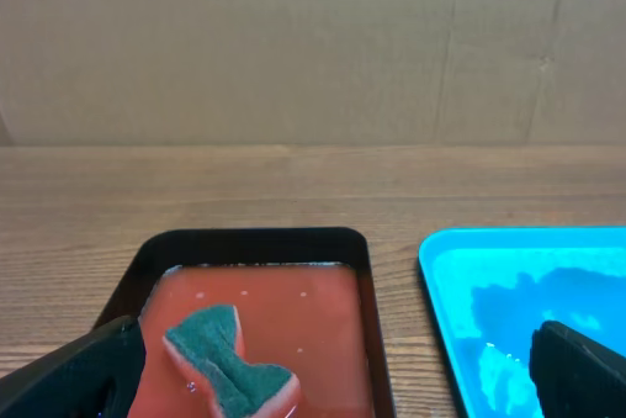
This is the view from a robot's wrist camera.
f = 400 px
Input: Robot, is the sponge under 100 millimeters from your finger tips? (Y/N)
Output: N
